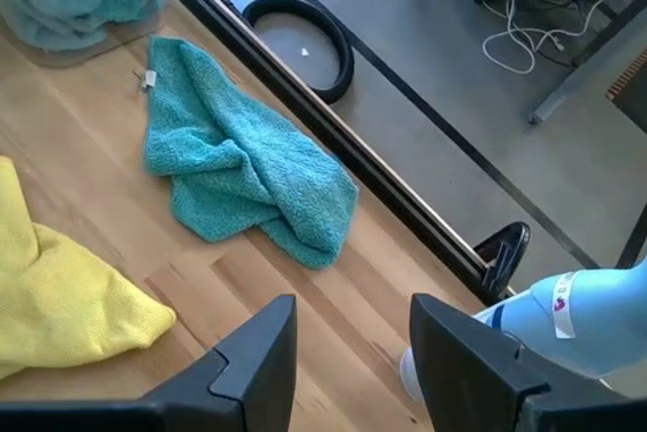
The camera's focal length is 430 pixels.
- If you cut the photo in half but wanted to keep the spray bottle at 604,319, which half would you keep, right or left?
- right
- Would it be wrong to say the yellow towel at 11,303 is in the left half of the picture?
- no
